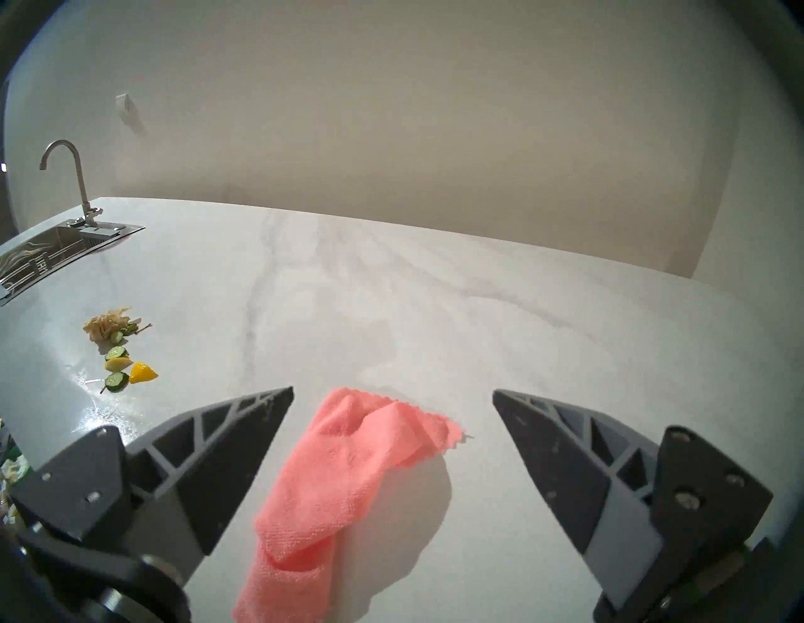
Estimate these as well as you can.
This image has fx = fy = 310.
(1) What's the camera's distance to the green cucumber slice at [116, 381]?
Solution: 30.7 cm
